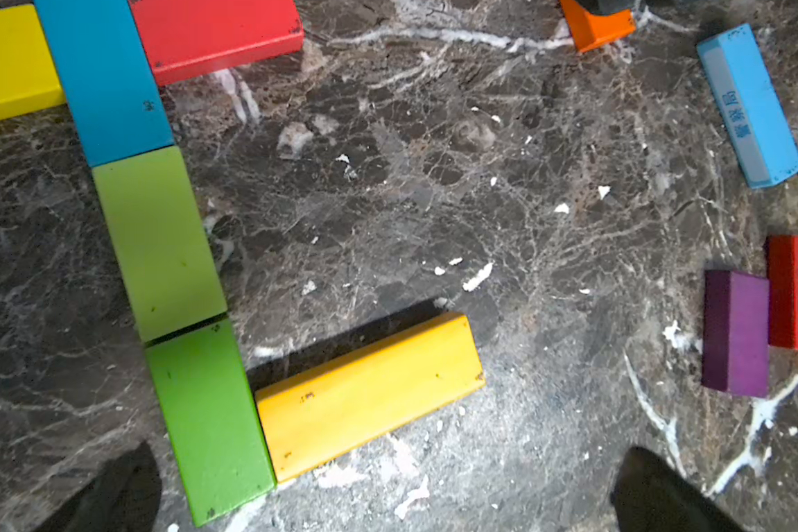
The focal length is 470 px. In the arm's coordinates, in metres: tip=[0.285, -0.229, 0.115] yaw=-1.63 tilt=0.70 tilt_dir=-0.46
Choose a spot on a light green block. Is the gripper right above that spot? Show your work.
Light green block: at (159, 240)
Where the gripper would land: (307, 386)
Gap right in the picture ≈ -0.054 m
Gap up in the picture ≈ 0.050 m
Picture right, in the arm's axes = (cos(yaw), sin(yaw)) = (cos(-1.63), sin(-1.63)) = (-0.059, -0.998)
Picture up, in the arm's axes = (-sin(yaw), cos(yaw)) = (0.998, -0.059)
Move = gap right × picture right + gap up × picture up = -0.054 × (-0.059, -0.998) + 0.050 × (0.998, -0.059) = (0.053, 0.051) m
New position = tip + move = (0.285, -0.229) + (0.053, 0.051) = (0.338, -0.178) m
Length of the move = √(0.053² + 0.051²) = 0.074 m
Lined up (within 0.02 m)? 0.074 ≥ 0.02, so no
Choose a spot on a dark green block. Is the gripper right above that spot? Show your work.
Dark green block: at (213, 420)
Where the gripper would land: (307, 386)
Gap right in the picture ≈ -0.033 m
Gap up in the picture ≈ -0.009 m
Picture right, in the arm's axes = (cos(yaw), sin(yaw)) = (cos(-1.63), sin(-1.63)) = (-0.059, -0.998)
Picture up, in the arm's axes = (-sin(yaw), cos(yaw)) = (0.998, -0.059)
Move = gap right × picture right + gap up × picture up = -0.033 × (-0.059, -0.998) + (-0.009) × (0.998, -0.059) = (-0.007, 0.033) m
New position = tip + move = (0.285, -0.229) + (-0.007, 0.033) = (0.278, -0.196) m
Length of the move = √((-0.007)² + 0.033²) = 0.034 m
Lined up (within 0.02 m)? 0.034 ≥ 0.02, so no
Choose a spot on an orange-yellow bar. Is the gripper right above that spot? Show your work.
Orange-yellow bar: at (369, 396)
Where the gripper would land: (307, 386)
Gap right in the picture ≈ 0.024 m
Gap up in the picture ≈ -0.005 m
Picture right, in the arm's axes = (cos(yaw), sin(yaw)) = (cos(-1.63), sin(-1.63)) = (-0.059, -0.998)
Picture up, in the arm's axes = (-sin(yaw), cos(yaw)) = (0.998, -0.059)
Move = gap right × picture right + gap up × picture up = 0.024 × (-0.059, -0.998) + (-0.005) × (0.998, -0.059) = (-0.006, -0.024) m
New position = tip + move = (0.285, -0.229) + (-0.006, -0.024) = (0.279, -0.253) m
Length of the move = √((-0.006)² + (-0.024)²) = 0.025 m
Lined up (within 0.02 m)? 0.025 ≥ 0.02, so no
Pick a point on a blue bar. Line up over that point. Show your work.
Blue bar: at (89, 32)
Where the gripper would land: (307, 386)
Gap right in the picture ≈ -0.081 m
Gap up in the picture ≈ 0.118 m
Picture right, in the arm's axes = (cos(yaw), sin(yaw)) = (cos(-1.63), sin(-1.63)) = (-0.059, -0.998)
Picture up, in the arm's axes = (-sin(yaw), cos(yaw)) = (0.998, -0.059)
Move = gap right × picture right + gap up × picture up = -0.081 × (-0.059, -0.998) + 0.118 × (0.998, -0.059) = (0.123, 0.074) m
New position = tip + move = (0.285, -0.229) + (0.123, 0.074) = (0.408, -0.155) m
Length of the move = √(0.123² + 0.074²) = 0.144 m
Lined up before the move (within 0.02 m)? 0.144 ≥ 0.02, so no
